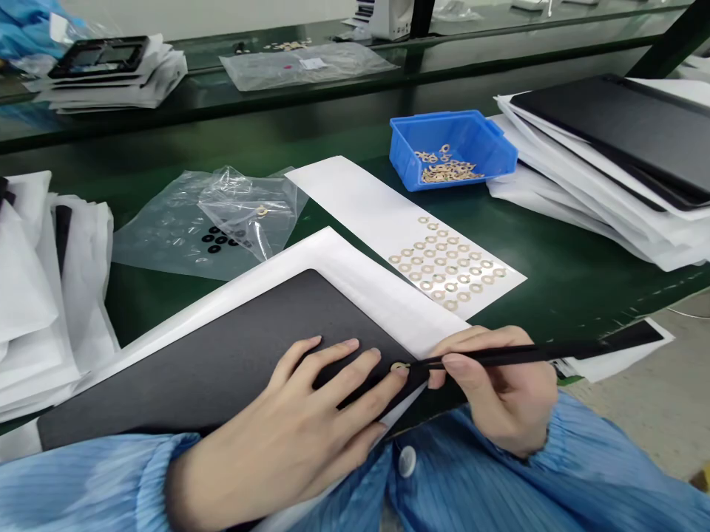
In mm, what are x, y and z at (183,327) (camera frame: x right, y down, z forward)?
(-142, 68, 193)

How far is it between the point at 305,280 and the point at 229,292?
0.067 metres

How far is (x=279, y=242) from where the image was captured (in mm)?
263

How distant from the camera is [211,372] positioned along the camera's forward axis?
0.580ft

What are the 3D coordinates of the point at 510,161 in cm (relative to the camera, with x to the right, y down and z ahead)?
(18.0, -16.0, 26.2)

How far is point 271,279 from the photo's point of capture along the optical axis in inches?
8.49

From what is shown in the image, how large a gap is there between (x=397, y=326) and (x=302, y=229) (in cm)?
18.2

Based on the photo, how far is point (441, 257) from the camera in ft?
0.821

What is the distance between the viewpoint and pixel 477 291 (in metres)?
0.229

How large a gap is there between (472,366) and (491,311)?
0.109 meters

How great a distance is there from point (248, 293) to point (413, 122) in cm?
34.4

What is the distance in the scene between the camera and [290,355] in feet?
0.538

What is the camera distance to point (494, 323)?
21.2 cm

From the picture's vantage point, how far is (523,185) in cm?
27.6

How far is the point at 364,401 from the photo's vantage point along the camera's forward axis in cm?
13.9

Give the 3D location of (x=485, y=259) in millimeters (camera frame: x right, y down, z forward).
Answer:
(142, -10, 249)

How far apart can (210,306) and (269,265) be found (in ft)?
0.219

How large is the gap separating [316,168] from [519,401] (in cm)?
38.2
